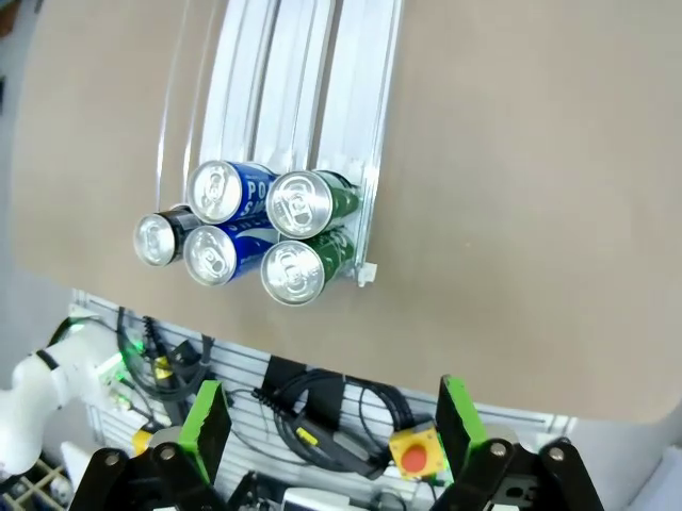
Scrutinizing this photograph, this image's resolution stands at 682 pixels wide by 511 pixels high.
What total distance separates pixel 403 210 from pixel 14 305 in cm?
270.3

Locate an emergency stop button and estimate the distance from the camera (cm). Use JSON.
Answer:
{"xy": [410, 456], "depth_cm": 51.3}

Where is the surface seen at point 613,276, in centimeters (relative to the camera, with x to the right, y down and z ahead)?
(30.6, 1.1, 36.5)

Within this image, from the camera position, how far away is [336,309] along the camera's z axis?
1.463ft

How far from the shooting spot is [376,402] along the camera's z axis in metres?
0.620

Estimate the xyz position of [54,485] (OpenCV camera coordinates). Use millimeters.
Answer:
(-2030, 1550, 1860)

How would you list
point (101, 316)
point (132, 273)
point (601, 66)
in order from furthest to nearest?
point (101, 316) → point (132, 273) → point (601, 66)

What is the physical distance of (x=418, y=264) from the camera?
414 mm

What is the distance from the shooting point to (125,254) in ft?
1.660

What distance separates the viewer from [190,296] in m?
0.491

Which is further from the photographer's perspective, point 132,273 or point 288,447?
point 288,447

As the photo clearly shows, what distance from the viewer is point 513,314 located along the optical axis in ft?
1.315

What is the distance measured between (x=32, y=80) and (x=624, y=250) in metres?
0.976

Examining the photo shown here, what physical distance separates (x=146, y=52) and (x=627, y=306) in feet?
2.298

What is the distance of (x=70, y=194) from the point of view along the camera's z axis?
0.514 m

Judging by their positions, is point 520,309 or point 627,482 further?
point 627,482

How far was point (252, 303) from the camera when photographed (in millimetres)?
470

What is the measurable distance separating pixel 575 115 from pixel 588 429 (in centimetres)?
145.0
